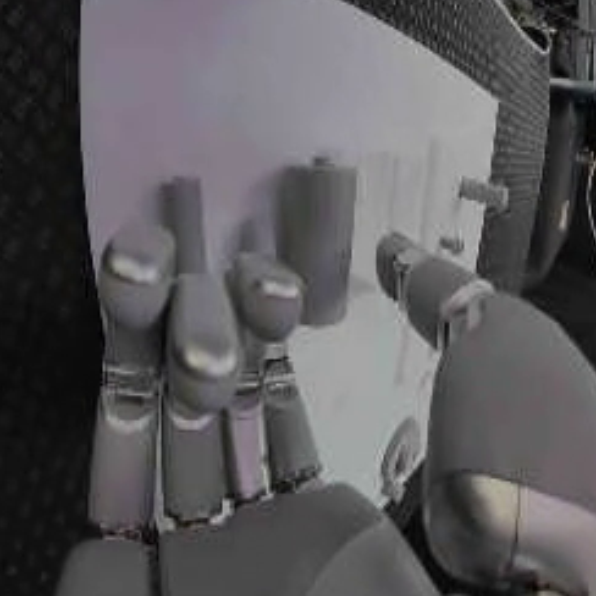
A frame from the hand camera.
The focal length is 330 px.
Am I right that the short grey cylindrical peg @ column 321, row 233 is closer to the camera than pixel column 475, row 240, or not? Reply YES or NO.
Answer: YES.
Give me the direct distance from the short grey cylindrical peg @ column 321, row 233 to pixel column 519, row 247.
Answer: Straight line: 0.563 m.
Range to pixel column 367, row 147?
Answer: About 0.183 m from the camera.
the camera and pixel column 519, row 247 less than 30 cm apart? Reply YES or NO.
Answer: NO.
